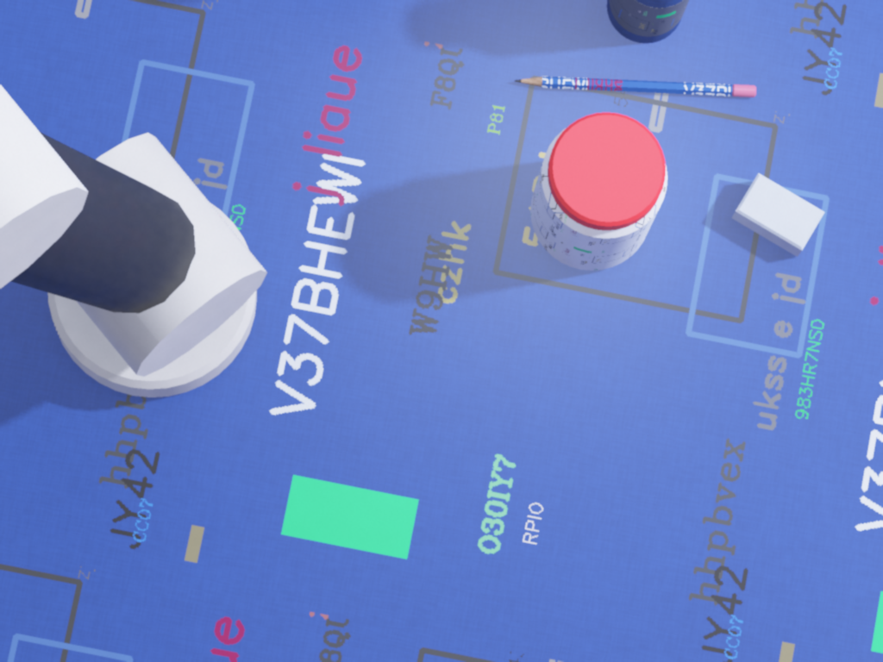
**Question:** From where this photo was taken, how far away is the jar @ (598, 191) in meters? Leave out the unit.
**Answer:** 1.84

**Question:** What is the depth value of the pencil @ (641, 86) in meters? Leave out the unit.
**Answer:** 1.97

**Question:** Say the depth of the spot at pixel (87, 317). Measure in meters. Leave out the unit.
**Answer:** 1.89

